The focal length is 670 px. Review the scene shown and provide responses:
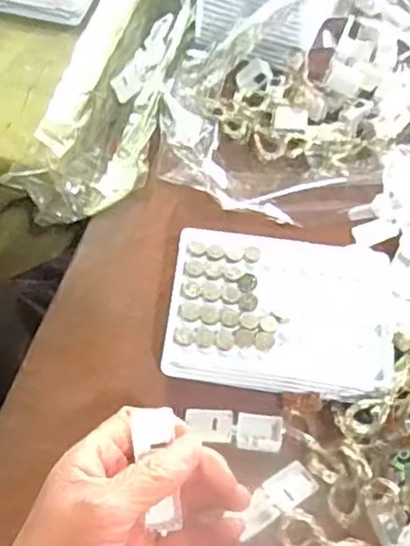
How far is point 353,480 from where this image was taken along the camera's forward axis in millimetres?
369

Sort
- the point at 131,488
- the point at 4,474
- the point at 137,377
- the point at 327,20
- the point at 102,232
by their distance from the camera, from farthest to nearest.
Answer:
the point at 327,20, the point at 102,232, the point at 137,377, the point at 4,474, the point at 131,488

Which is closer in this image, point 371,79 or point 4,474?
point 4,474

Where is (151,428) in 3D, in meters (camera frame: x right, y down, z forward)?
(-0.024, 0.070, 0.295)

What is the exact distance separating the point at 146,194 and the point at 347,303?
0.171m

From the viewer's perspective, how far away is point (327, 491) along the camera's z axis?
0.366 meters

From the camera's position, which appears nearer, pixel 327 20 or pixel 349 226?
pixel 349 226

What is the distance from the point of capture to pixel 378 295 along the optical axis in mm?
430

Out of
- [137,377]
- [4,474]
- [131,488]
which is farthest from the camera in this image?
[137,377]

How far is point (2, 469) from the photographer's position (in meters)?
0.360

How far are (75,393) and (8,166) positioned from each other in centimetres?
17.0

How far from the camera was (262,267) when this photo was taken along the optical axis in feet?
1.402

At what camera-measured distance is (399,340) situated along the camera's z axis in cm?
40.0

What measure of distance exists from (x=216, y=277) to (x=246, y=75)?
0.228 metres

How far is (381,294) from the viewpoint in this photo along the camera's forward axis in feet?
1.413

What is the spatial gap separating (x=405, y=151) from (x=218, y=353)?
0.233 metres

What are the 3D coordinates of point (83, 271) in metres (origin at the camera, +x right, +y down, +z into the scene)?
(-0.083, -0.001, 0.453)

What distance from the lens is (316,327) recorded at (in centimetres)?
40.8

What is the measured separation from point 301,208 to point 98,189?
14.6 cm

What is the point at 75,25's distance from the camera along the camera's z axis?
1.850ft

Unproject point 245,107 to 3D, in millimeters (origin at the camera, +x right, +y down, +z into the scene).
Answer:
(31, -129, 549)

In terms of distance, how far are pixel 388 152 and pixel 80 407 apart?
297 mm

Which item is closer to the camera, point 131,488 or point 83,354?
point 131,488
